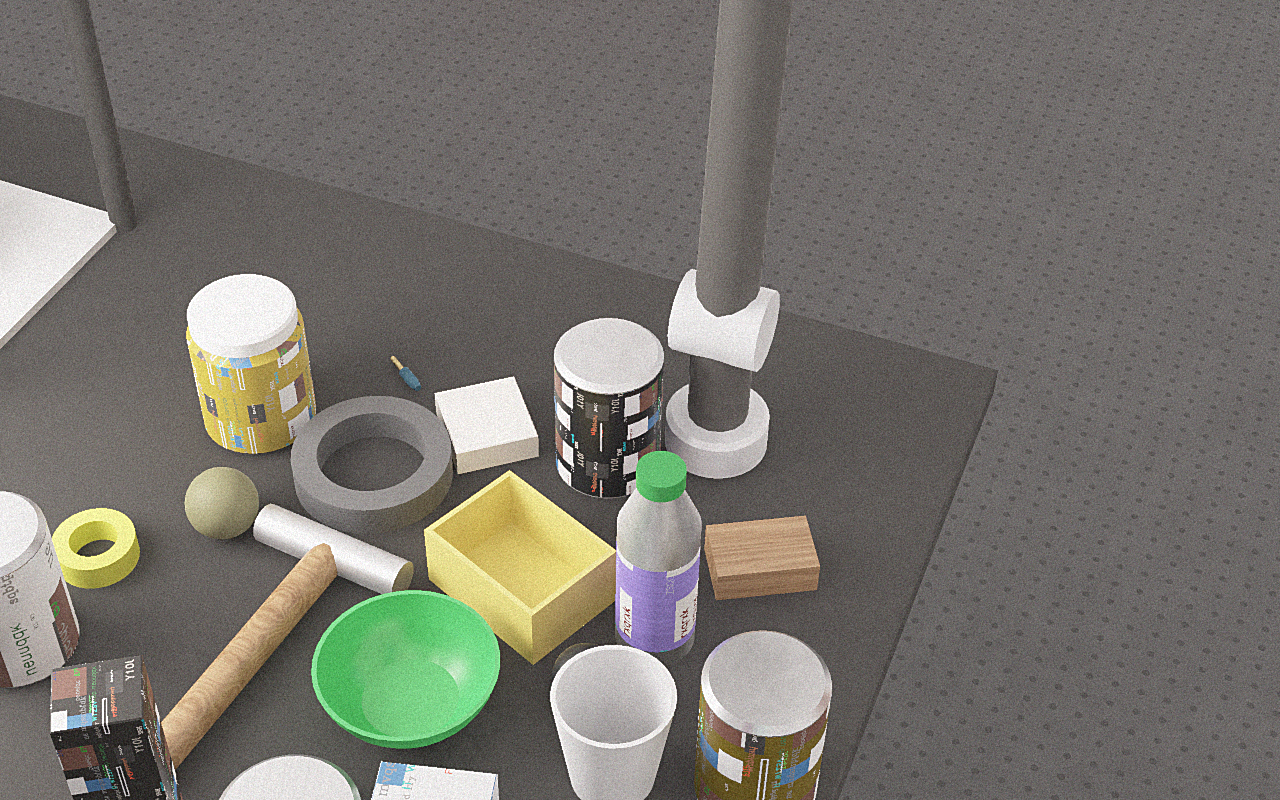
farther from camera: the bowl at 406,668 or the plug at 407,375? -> The plug
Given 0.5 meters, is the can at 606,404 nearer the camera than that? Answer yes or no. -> No
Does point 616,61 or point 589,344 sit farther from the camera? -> Point 616,61
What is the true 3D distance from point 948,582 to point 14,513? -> 1.21 meters
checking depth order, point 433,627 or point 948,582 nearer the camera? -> Point 433,627
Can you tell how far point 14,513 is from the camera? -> 1.10 meters
